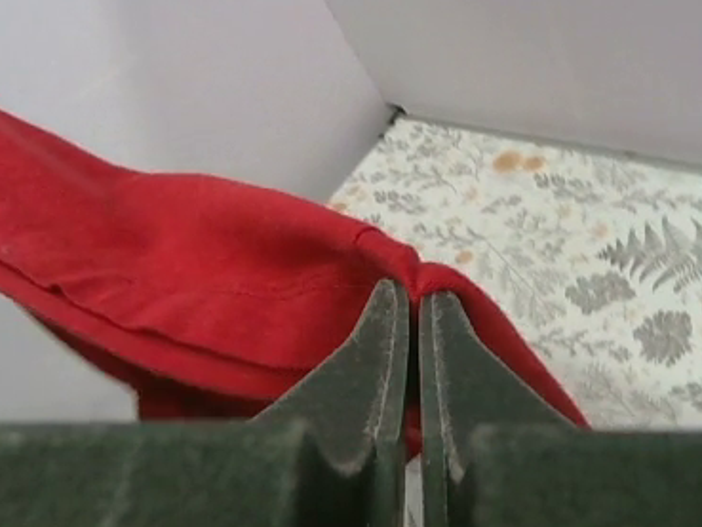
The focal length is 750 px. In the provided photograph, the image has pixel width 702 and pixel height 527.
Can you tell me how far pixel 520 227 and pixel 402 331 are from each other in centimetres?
80.6

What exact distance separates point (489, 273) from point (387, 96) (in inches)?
17.15

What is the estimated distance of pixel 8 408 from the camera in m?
0.948

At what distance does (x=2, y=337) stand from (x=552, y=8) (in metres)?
0.739

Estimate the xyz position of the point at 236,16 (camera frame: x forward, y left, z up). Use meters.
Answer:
(0.996, 0.153, 0.332)

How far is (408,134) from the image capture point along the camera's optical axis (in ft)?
3.684

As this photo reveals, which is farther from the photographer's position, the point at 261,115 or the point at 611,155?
the point at 261,115

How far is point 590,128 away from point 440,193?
21.5cm

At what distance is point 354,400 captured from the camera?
8.7 cm

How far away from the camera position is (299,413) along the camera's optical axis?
8.4 cm

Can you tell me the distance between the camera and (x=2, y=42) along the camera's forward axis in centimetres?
82.4

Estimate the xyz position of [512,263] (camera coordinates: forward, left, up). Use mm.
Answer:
(860, -188, 0)

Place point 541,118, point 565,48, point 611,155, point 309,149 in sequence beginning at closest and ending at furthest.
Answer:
point 565,48 → point 611,155 → point 541,118 → point 309,149

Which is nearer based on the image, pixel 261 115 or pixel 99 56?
pixel 99 56

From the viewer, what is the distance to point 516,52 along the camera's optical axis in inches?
35.44

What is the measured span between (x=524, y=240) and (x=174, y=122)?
47.3 centimetres

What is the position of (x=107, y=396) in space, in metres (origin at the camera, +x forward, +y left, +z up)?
(1.032, 0.317, -0.172)

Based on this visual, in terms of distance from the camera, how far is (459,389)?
89 mm

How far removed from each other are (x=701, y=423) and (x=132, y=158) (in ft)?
2.346

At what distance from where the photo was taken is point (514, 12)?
84.9 centimetres

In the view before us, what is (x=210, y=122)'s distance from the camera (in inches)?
40.02

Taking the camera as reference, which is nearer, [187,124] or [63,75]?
[63,75]

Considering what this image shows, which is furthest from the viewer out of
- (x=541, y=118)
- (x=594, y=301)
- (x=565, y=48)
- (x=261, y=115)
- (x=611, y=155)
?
(x=261, y=115)
